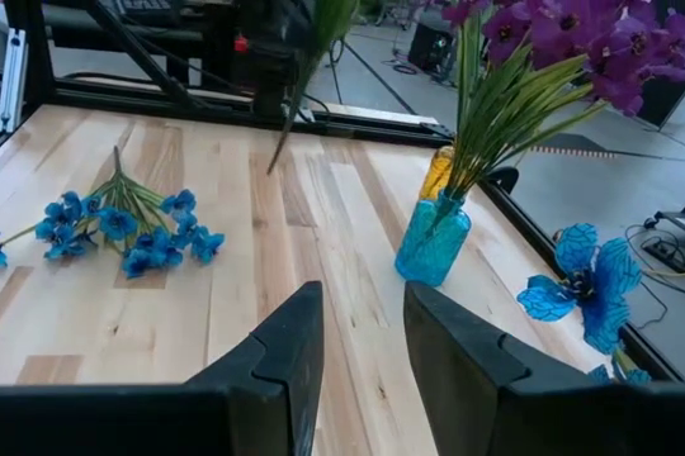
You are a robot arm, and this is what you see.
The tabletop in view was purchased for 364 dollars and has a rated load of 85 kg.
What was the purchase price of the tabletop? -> The tabletop was purchased for 364 dollars.
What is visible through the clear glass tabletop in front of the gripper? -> The tabletop is not clear glass but an opaque surface with a light wood-grain appearance.
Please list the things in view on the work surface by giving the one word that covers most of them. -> Flowers
What is the forward (approach-axis) distance from the jaw tips to the teal vase at x=434, y=241? Round it. -> approximately 33cm
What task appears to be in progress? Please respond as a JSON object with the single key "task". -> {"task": "arranging flowers in vases"}
I'm aiming for the teal vase at x=434, y=241: left or right from here? -> right
